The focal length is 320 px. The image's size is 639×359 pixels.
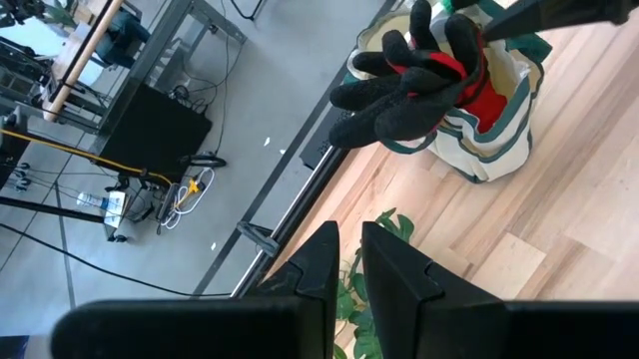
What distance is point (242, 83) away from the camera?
93.73 inches

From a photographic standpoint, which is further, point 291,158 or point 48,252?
point 48,252

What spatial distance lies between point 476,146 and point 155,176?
91.66 inches

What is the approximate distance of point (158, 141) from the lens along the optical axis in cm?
217.6

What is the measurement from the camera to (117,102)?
2119 mm

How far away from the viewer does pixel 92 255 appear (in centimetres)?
286.9

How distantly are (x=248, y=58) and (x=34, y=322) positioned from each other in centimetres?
326.2

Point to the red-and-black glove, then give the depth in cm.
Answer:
[419,81], 26.4 cm

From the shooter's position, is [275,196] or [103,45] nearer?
[275,196]

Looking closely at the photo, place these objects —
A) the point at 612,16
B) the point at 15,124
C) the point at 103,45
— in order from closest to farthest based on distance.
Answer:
the point at 612,16 < the point at 15,124 < the point at 103,45

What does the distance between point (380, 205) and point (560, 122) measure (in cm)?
23.2

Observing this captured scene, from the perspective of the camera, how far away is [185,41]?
8.768 ft

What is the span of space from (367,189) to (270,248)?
0.179 m

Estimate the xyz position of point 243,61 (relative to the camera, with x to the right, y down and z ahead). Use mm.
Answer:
(-609, -933, 2477)

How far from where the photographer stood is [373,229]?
0.318 feet

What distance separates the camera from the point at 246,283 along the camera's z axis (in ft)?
1.731

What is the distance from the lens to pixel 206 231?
2.046m

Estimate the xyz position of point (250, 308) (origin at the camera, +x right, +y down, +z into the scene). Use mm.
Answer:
(-8, 14, 36)
